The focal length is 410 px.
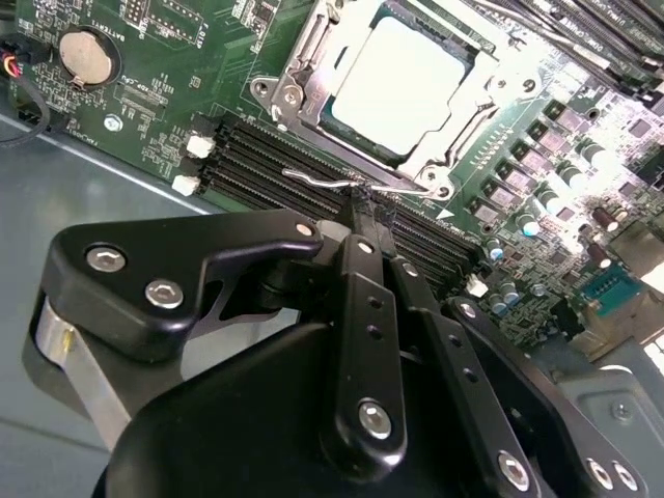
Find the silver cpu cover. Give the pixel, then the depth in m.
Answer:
(300, 74), 0.163 m

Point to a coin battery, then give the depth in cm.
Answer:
(86, 57), 16.1 cm

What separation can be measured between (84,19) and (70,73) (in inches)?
0.86

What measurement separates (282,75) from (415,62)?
0.052 m

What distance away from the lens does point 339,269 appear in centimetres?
10.6

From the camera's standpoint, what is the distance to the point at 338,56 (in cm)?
15.7

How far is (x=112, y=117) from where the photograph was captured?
180 millimetres

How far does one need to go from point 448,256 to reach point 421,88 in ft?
0.289

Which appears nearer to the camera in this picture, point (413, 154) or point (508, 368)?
point (508, 368)

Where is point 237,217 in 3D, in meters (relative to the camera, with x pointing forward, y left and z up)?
(0.103, 0.023, 0.007)

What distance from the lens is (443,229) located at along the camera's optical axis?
0.205 m

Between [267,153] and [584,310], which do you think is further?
[584,310]

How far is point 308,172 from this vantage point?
190 mm

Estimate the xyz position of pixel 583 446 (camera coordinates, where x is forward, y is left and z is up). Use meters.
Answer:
(0.081, -0.051, -0.040)

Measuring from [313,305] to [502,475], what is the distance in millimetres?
62

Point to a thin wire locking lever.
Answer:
(328, 185)

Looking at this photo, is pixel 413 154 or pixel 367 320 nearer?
pixel 367 320

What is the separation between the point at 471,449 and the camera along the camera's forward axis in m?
0.066

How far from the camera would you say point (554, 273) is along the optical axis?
219 millimetres

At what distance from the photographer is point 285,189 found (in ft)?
0.640
